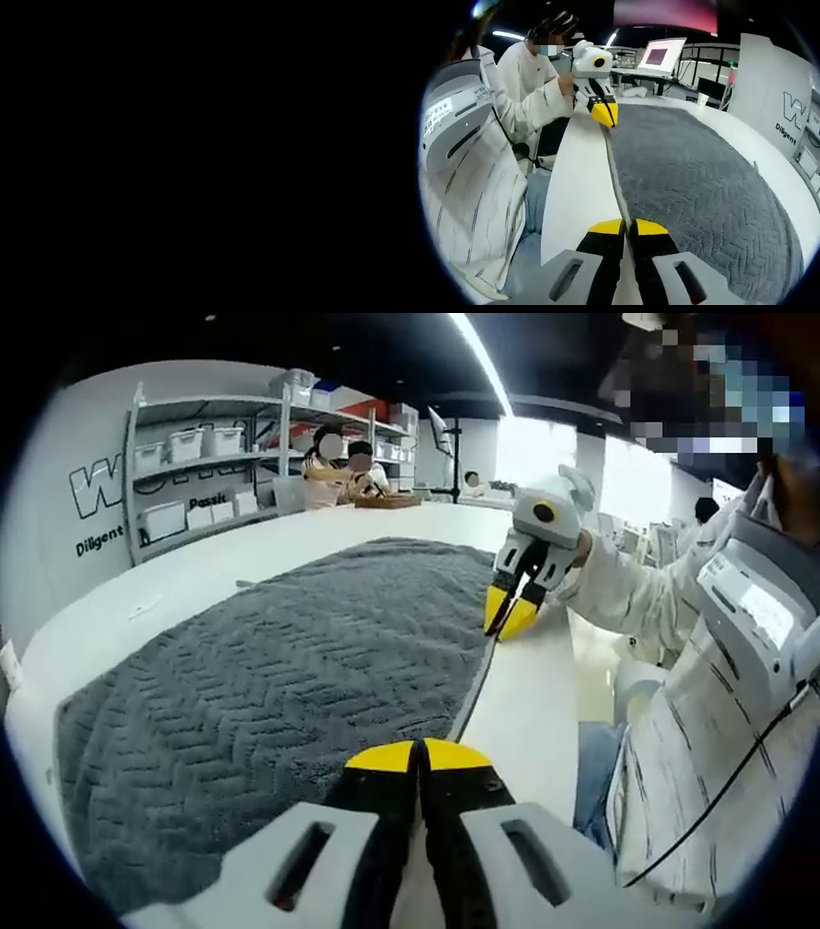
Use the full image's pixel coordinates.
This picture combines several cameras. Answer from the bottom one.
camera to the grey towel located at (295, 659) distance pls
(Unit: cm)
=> Approximately 20.8 cm.
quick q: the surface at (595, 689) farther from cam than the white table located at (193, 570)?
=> yes
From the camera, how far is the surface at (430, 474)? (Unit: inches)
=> The depth is 203.2 in.
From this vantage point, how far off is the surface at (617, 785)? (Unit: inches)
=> It's 8.4 in away.
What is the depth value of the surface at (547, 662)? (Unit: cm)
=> About 22.8 cm.
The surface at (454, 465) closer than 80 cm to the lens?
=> no
